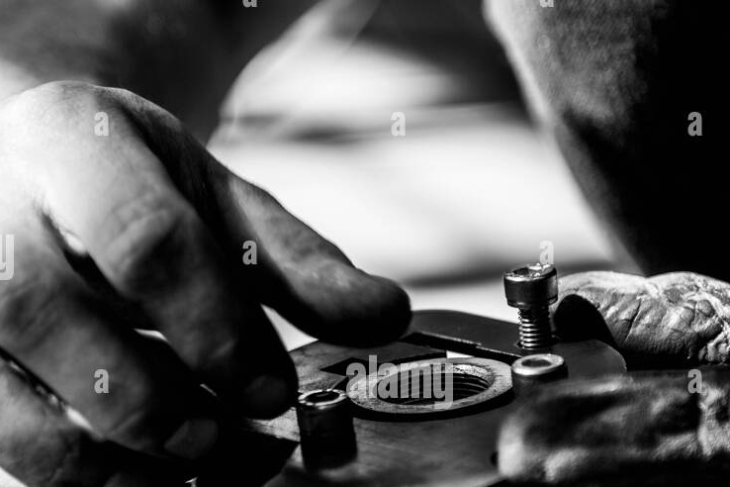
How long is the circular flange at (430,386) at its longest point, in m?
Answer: 0.038
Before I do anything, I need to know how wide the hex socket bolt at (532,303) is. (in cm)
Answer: 1.1
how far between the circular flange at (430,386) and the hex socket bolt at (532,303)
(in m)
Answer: 0.034
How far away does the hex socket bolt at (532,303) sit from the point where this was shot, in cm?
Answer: 40.1
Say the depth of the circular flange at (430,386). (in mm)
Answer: 389
